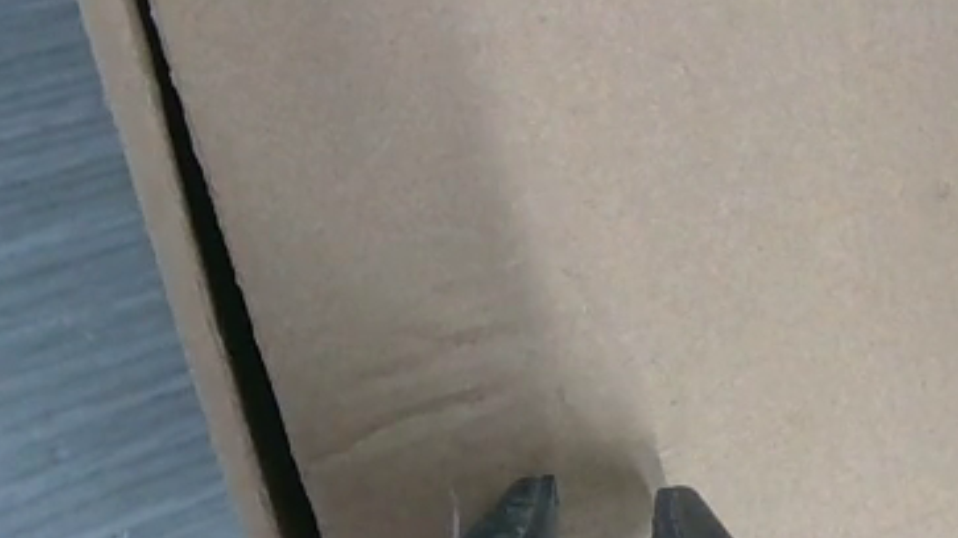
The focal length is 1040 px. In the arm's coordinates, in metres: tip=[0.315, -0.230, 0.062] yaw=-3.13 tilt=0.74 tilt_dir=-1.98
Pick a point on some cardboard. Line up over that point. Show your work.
Cardboard: at (851, 138)
Where the gripper would land: (575, 475)
Gap right in the image ≈ 0.044 m
Gap up in the image ≈ 0.050 m
Image right, in the arm's axes = (cos(yaw), sin(yaw)) = (cos(-3.13), sin(-3.13)) = (-1.000, -0.012)
Image up, in the arm's axes = (-sin(yaw), cos(yaw)) = (0.012, -1.000)
Move = gap right × image right + gap up × image up = 0.044 × (-1.000, -0.012) + 0.050 × (0.012, -1.000) = (-0.043, -0.051) m
New position = tip + move = (0.315, -0.230) + (-0.043, -0.051) = (0.272, -0.281) m
Length of the move = √((-0.043)² + (-0.051)²) = 0.067 m
Lined up to begin with (within 0.02 m)? 0.067 ≥ 0.02, so no
